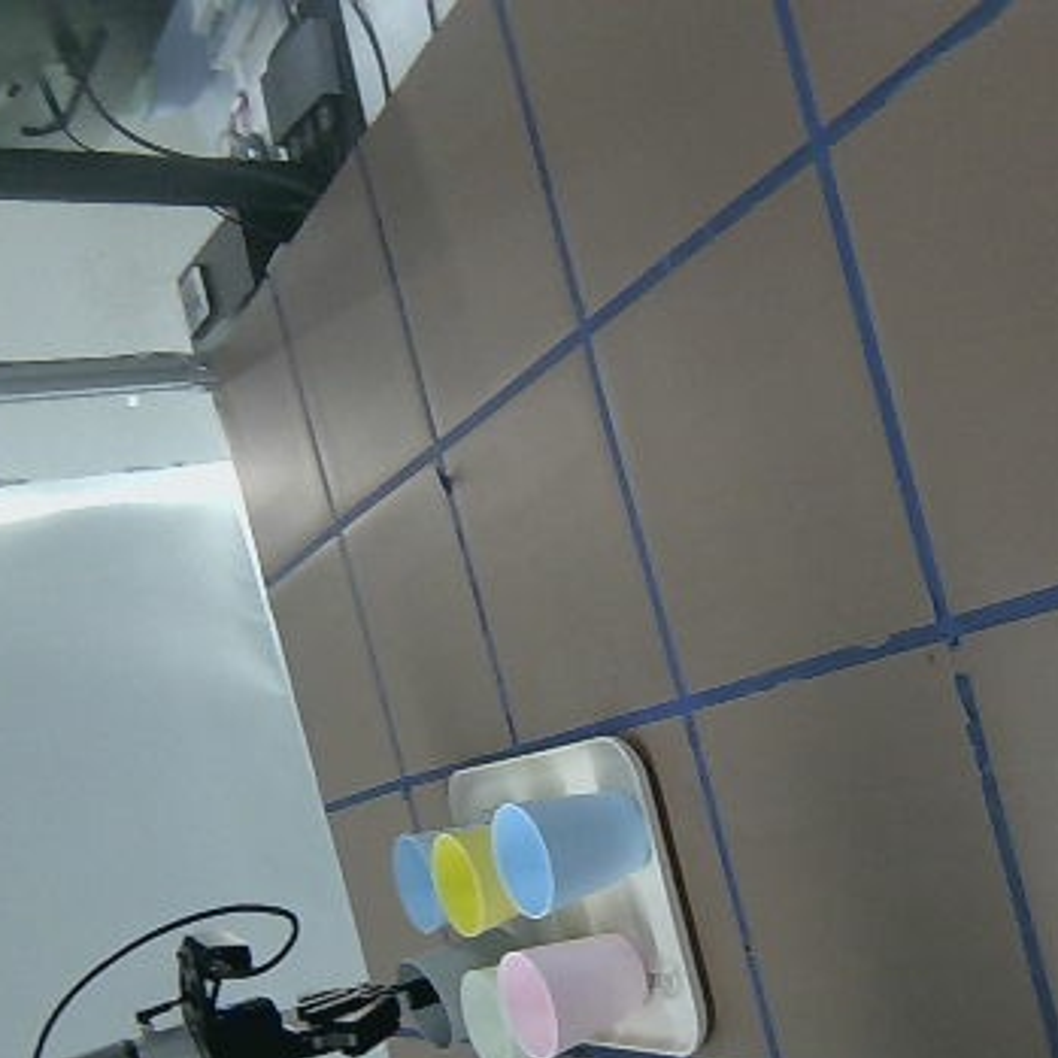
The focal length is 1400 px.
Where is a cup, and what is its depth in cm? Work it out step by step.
Pixel: (574, 847)
Endpoints: (499, 864), (649, 844)
Size in pixels = sqrt((649 - 499)^2 + (864 - 844)^2) = 151 px
Actual size: about 10.3 cm
Distance from the camera = focal length * actual size / size in pixels = 1400 * 10.3 / 151 = 95.5 cm
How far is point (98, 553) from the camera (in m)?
2.364
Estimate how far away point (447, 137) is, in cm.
95.9
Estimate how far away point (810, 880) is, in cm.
80.7
